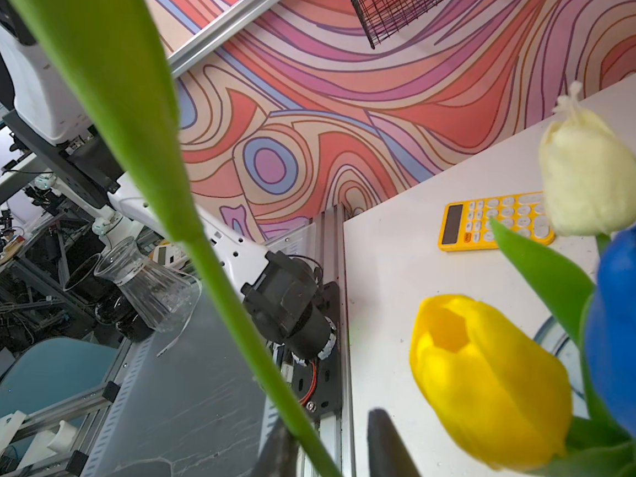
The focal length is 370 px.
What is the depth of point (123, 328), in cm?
79.0
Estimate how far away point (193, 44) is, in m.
0.584
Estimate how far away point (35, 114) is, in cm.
36.9
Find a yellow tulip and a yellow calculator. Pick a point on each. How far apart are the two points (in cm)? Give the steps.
Yellow tulip: pixel (493, 383), depth ≈ 8.2 cm
Yellow calculator: pixel (519, 211), depth ≈ 48.7 cm
Difference across the image ≈ 21.7 cm
Depth difference = 48.7 - 8.2 = 40.5 cm
Total distance = sqrt(difference across the image^2 + depth difference^2) = sqrt(21.7^2 + 40.5^2) = 45.9 cm
